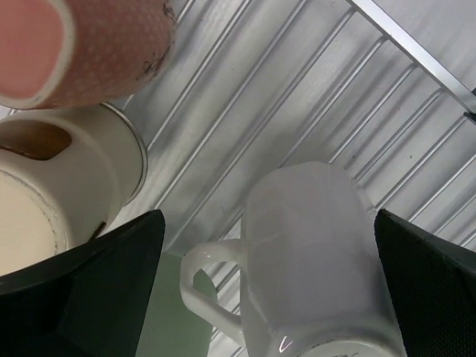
Exercise: find the lateral displacement from the fingertips to the white cup at (313, 258). Tell me briefly.
For the white cup at (313, 258): 1.8 cm right.
Is 5 cm more than the distance from the fingertips to the salmon-pink cup at (61, 20)?
no
